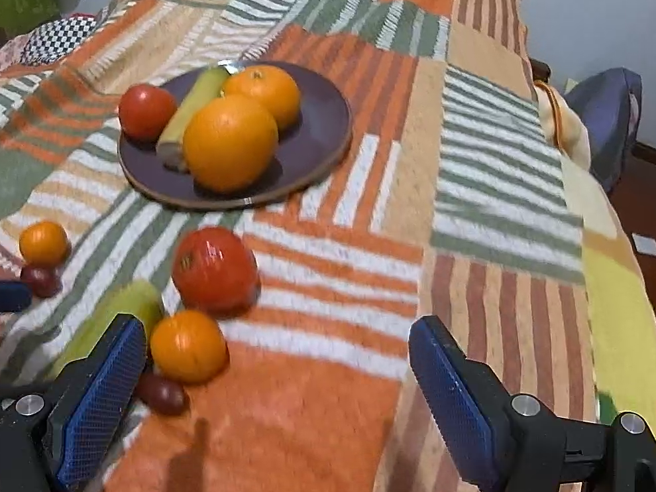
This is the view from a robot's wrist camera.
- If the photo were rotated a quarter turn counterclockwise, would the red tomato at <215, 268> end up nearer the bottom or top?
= bottom
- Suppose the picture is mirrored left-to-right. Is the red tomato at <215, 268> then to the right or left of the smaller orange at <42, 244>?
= left
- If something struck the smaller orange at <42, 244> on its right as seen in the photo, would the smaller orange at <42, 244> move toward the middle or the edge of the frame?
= the edge
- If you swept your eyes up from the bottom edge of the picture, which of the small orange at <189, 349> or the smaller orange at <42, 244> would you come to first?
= the small orange
